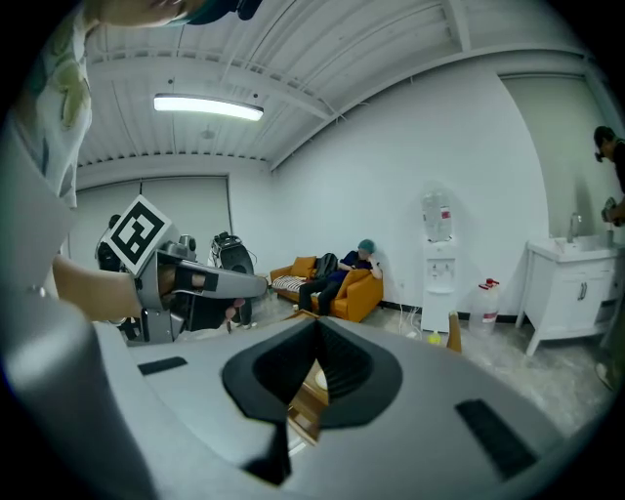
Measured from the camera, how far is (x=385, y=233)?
1630 millimetres

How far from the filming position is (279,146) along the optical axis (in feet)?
8.553

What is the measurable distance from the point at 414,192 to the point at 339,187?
102.0cm

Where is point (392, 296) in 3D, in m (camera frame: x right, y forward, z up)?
(0.929, 1.673, -0.626)

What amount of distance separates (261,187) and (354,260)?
8.604ft

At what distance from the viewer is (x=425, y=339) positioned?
3.369ft

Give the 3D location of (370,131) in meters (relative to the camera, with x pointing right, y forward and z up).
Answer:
(0.656, 1.494, 1.440)

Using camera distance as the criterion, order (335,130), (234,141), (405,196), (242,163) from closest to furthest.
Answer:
(405,196)
(335,130)
(234,141)
(242,163)

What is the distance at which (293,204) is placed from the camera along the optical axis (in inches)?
111.26

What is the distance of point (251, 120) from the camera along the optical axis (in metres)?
1.709

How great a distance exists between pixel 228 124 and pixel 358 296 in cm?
296.6

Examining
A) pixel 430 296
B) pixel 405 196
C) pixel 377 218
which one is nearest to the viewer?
pixel 430 296

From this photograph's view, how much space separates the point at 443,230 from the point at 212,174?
372.3 cm

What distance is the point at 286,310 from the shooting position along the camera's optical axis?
210.4cm

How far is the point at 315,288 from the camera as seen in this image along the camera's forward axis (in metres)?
1.718

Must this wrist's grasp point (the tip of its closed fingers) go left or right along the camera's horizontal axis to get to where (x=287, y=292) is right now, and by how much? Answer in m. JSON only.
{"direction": "left", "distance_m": 0.449}

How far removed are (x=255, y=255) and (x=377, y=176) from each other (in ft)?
8.699

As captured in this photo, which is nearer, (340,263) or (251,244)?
(340,263)

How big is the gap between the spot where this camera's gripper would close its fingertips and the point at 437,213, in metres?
1.410

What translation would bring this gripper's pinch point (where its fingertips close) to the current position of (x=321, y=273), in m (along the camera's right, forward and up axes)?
(0.061, 1.933, -0.333)

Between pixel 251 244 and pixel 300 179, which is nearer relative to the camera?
pixel 300 179

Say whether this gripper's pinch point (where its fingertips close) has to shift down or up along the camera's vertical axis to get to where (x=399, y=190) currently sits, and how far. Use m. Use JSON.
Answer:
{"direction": "up", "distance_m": 0.659}

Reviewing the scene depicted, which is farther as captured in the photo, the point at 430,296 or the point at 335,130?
the point at 335,130

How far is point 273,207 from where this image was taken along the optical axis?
3.242 metres

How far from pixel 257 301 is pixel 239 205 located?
193.7 centimetres

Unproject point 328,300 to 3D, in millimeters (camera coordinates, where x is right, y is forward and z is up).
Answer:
(111, 1464, -558)

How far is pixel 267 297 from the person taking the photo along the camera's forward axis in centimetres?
265.5
